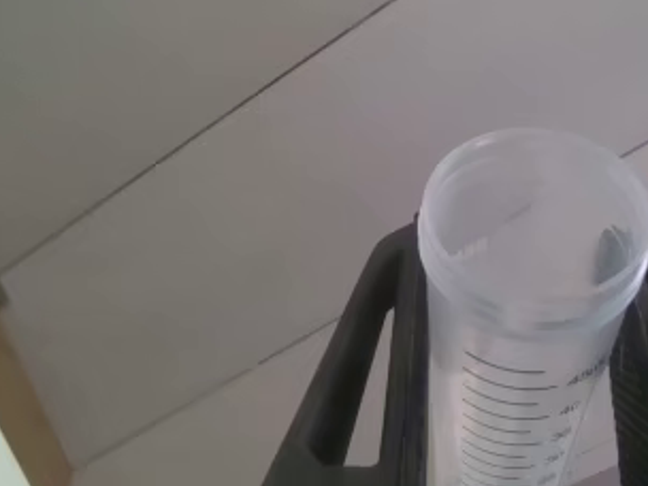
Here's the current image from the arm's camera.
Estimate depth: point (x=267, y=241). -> Approximately 1.204m
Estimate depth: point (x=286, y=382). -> Approximately 1.144m
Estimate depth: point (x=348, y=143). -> Approximately 1.139m
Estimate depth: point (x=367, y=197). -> Approximately 1.130m
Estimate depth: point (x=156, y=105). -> Approximately 1.233m
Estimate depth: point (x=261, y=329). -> Approximately 1.214m
